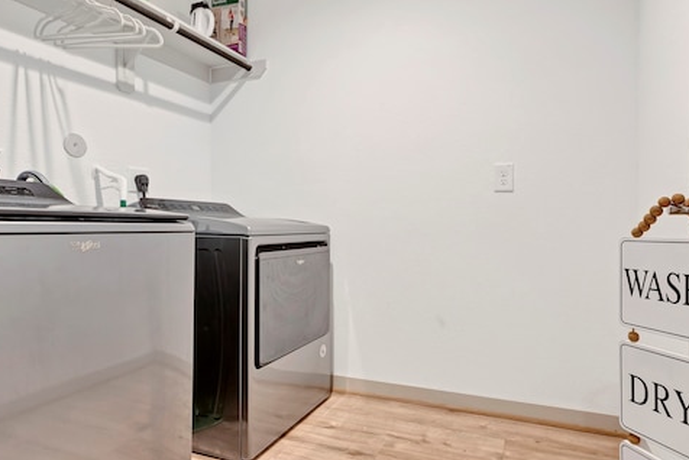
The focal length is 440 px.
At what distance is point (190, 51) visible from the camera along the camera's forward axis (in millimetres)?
2125

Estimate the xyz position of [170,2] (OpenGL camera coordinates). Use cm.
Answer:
(-85, 112, -213)

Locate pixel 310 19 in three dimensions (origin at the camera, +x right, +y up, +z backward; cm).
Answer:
(-17, 105, -215)

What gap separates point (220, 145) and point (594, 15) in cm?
183

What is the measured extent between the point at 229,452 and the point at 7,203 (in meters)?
1.04

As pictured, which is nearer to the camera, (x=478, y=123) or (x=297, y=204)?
(x=478, y=123)

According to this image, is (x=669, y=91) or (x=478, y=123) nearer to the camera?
(x=669, y=91)

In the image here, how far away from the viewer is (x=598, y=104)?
5.54ft

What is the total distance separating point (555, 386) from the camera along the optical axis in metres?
1.79

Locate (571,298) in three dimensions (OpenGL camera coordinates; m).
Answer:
(0.90, -0.27, -1.76)

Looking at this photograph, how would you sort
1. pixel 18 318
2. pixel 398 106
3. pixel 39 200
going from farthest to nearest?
pixel 398 106, pixel 39 200, pixel 18 318

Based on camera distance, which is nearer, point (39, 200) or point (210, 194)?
point (39, 200)

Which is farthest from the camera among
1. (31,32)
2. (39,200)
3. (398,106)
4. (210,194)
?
(210,194)

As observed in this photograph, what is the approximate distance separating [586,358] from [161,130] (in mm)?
2106

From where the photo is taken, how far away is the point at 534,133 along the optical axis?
178 cm

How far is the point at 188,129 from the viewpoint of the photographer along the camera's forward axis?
2.26m

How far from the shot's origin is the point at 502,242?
185 centimetres

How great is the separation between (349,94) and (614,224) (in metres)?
1.26

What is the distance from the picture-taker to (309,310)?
6.16 ft

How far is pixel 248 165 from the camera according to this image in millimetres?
2307

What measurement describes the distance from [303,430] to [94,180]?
131 centimetres

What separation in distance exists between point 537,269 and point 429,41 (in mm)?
1099

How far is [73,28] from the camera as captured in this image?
160cm
